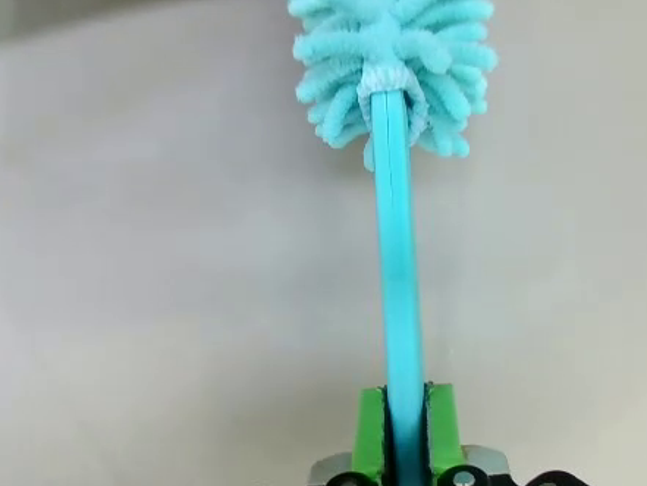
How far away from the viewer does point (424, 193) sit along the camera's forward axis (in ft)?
0.959

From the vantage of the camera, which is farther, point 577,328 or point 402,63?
point 577,328

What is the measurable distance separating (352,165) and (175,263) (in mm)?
114

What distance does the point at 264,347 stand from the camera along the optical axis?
29.1cm

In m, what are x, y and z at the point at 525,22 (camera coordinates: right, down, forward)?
(0.123, -0.138, 0.295)

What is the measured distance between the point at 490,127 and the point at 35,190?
27.7cm

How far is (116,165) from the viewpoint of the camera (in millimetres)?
298

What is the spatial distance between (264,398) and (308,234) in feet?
0.312

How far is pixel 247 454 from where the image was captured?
0.947 feet

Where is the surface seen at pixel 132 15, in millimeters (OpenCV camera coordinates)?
(-122, -143, 302)

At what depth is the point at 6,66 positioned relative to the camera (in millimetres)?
303

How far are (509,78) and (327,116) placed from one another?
0.185m

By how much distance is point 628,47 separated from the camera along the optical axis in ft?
0.960

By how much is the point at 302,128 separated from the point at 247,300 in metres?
0.100

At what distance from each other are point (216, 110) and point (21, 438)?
24.2 cm

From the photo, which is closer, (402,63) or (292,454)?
(402,63)

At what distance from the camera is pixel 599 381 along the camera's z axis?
0.285 meters

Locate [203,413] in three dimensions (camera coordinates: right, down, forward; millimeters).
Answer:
(-70, 96, 290)

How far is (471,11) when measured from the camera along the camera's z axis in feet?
0.455

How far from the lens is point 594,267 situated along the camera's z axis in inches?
11.33
